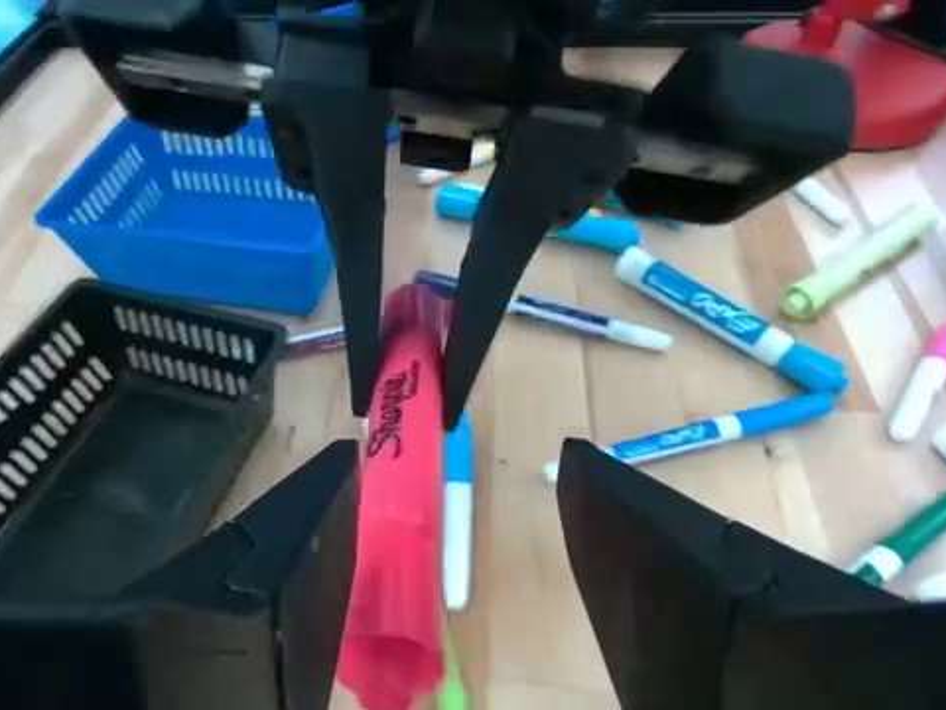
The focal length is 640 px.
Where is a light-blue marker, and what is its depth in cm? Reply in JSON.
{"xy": [805, 365], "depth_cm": 29.1}
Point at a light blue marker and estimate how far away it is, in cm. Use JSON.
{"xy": [604, 233], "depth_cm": 36.3}
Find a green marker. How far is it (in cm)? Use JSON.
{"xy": [897, 551], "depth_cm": 24.0}
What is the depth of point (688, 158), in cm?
16.7
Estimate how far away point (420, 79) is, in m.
0.155
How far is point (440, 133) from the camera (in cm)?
17.0
